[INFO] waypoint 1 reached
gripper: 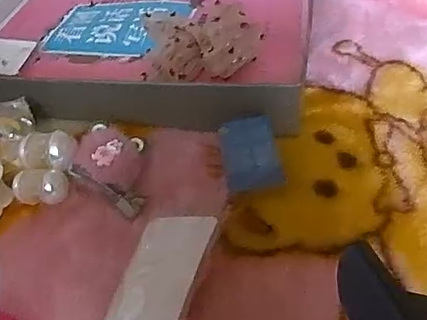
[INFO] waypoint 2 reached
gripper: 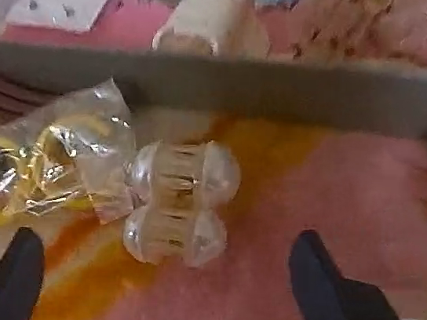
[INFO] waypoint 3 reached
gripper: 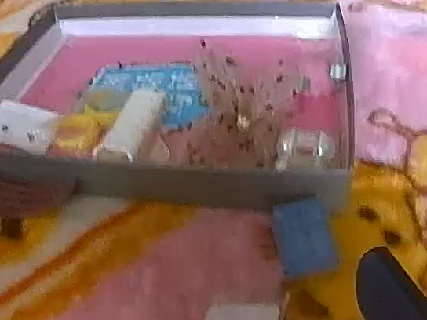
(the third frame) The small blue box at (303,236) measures 3.1 centimetres across.
